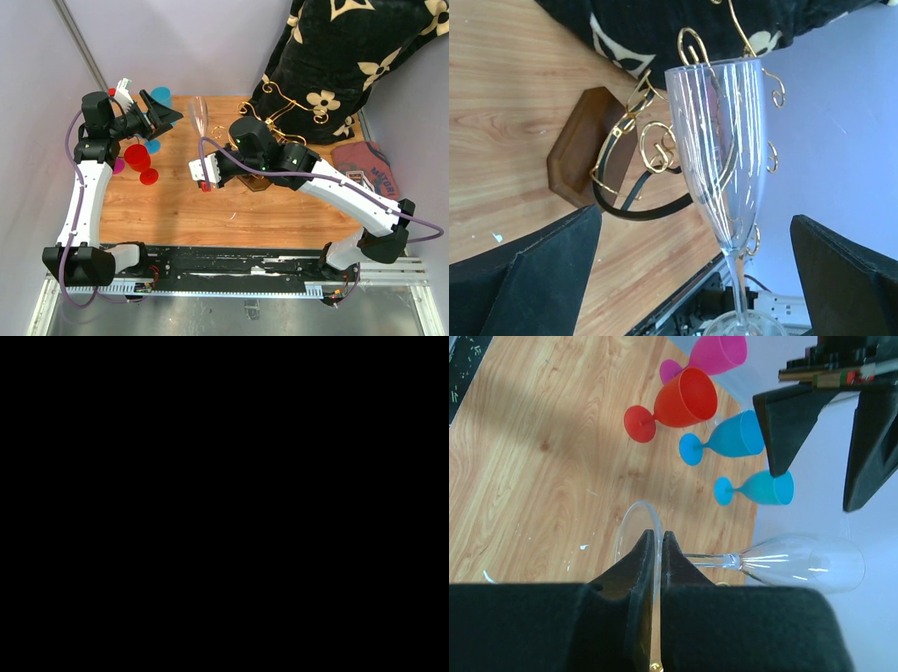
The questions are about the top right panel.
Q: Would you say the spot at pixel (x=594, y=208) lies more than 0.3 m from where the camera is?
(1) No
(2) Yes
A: 1
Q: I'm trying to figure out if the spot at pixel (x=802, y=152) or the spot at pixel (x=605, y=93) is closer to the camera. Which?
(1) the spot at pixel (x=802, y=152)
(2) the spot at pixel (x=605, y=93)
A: 2
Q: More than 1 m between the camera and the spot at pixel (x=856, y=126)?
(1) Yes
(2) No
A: 2
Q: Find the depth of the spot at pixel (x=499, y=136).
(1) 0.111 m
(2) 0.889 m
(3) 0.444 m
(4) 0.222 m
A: 3
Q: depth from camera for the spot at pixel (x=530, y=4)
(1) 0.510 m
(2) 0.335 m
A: 1
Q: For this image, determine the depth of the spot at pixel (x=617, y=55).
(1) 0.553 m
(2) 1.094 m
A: 1
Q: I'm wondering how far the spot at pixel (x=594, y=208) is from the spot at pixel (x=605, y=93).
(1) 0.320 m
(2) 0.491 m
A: 2
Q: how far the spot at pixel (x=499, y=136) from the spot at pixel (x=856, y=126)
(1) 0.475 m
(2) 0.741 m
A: 2
